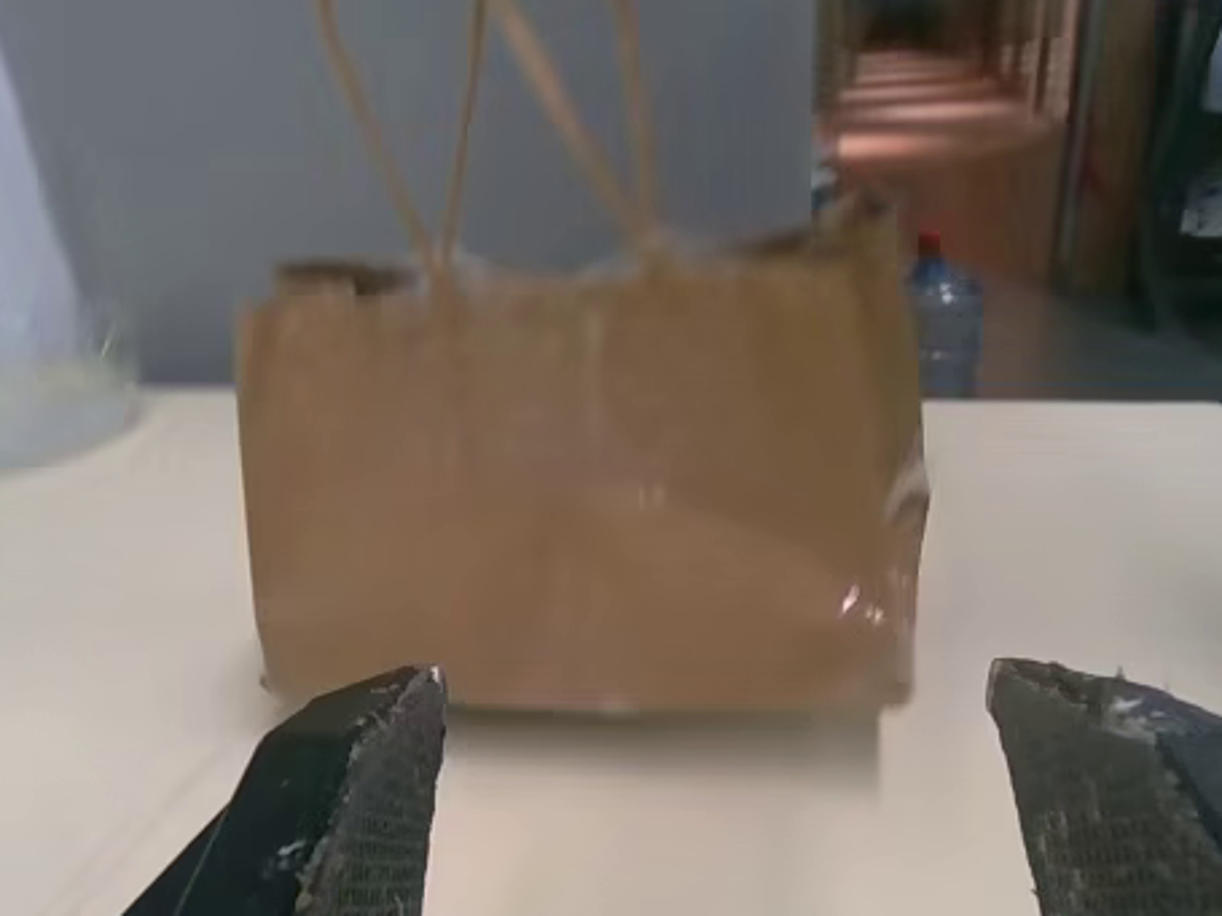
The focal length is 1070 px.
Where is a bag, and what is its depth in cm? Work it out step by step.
Position in the image: (589, 490)
Endpoints: (240, 328), (914, 336)
Span in pixels = sqrt((914 - 240)^2 + (336 - 328)^2) = 674 px
True span: about 19.9 cm
Distance = focal length * true span / span in pixels = 1070 * 19.9 / 674 = 31.6 cm
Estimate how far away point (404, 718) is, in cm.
8.7
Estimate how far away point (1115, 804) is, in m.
0.078
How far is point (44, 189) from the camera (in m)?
0.757
